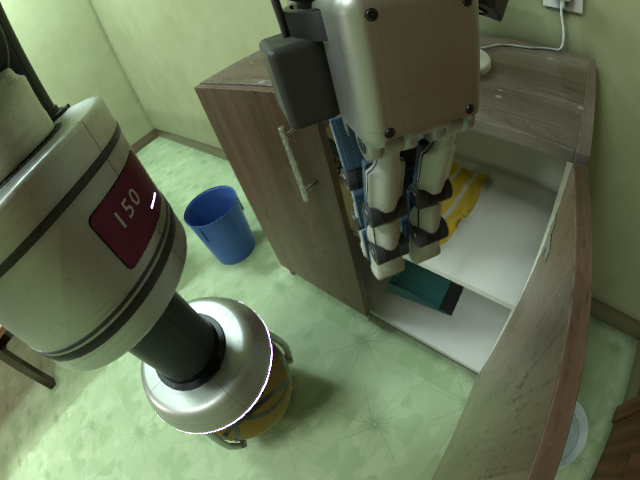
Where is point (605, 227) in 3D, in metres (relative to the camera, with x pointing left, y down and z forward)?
(-0.758, -0.033, 0.648)

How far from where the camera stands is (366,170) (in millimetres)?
141

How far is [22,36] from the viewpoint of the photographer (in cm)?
140.7

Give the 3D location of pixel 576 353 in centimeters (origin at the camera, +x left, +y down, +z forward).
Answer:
(-16.5, 7.3, 15.9)

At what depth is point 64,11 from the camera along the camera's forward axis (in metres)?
1.570

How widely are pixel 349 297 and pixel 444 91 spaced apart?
2.981ft

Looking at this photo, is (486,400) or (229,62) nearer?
(486,400)

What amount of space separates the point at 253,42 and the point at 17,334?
118.6 centimetres

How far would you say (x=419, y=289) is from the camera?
1.000m

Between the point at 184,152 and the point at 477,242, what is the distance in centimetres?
223.6

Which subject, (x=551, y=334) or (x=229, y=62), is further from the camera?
(x=229, y=62)

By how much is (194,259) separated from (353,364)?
905 mm

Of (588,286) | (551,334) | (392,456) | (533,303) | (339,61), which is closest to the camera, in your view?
(339,61)

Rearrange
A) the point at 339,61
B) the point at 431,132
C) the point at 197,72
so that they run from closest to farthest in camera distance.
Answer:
1. the point at 339,61
2. the point at 431,132
3. the point at 197,72

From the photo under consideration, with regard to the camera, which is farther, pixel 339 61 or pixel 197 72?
pixel 197 72

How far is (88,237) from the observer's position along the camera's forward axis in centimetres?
30.0

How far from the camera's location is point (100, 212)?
31.0cm

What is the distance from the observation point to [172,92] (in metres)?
1.873

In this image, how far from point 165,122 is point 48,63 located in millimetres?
1161

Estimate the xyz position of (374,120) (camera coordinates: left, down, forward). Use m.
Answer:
(-0.018, -0.040, 0.105)

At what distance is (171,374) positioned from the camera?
1.964ft

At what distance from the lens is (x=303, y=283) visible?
4.102 ft

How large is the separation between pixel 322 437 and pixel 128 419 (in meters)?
0.763
